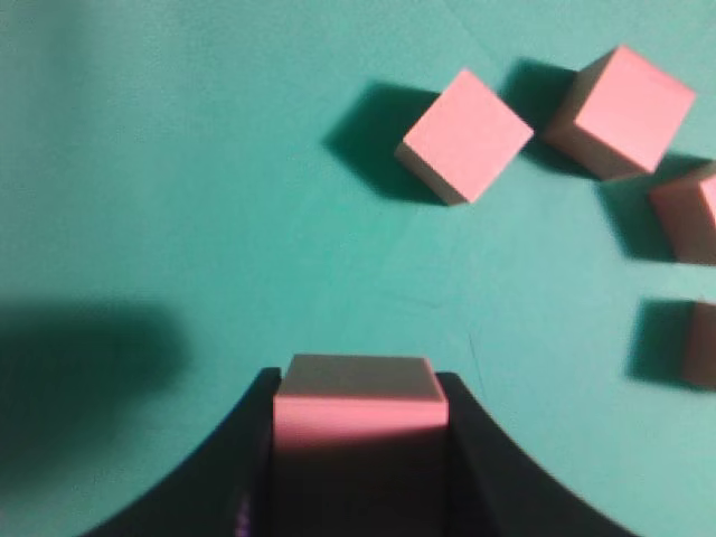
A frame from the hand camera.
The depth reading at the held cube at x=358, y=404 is 94mm.
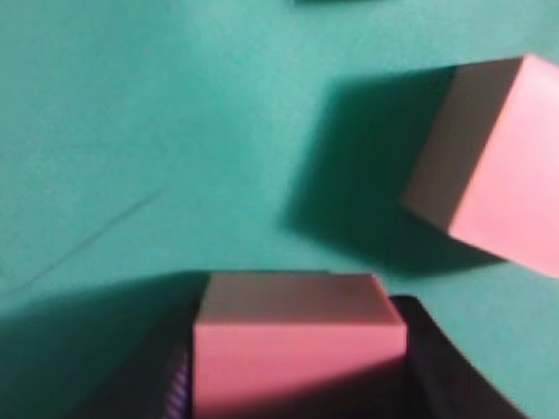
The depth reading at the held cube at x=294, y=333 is 97mm.
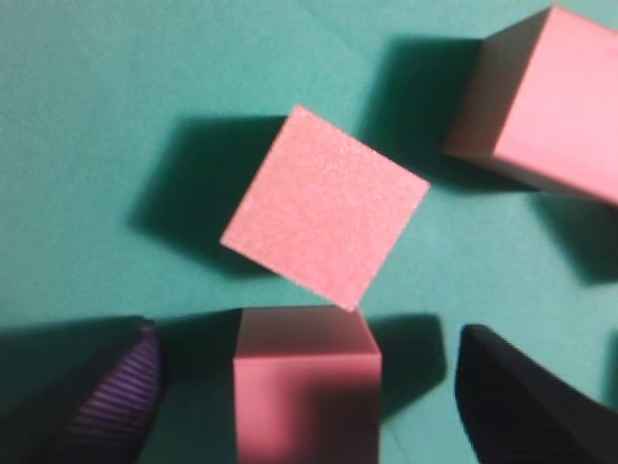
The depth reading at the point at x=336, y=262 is 93mm.
